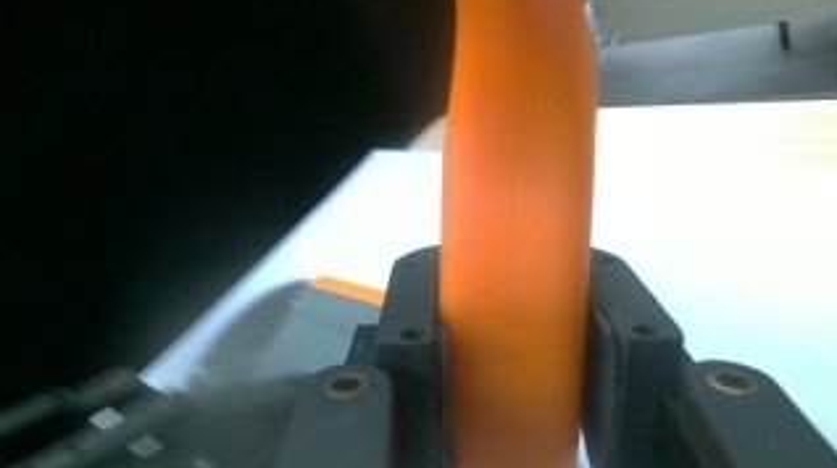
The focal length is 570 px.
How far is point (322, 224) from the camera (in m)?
0.514
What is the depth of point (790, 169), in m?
0.324
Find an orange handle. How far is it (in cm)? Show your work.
Pixel: (517, 206)
Edge pixels: (440, 257), (587, 262)
Size in the image = √((587 − 440)² + (262 − 257)²) = 147 px
Actual size ≈ 2.1 cm
Distance from the camera = focal length × actual size / size in the image = 570 × 2.1 / 147 = 8.1 cm
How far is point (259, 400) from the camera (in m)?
0.148
